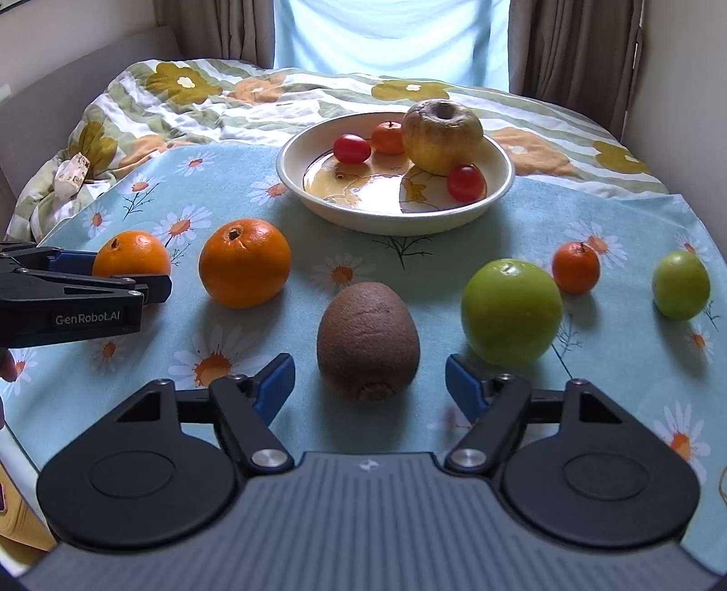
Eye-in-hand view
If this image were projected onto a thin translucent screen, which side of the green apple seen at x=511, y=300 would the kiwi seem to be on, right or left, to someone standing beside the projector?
left
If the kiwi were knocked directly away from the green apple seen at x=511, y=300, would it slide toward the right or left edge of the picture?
left
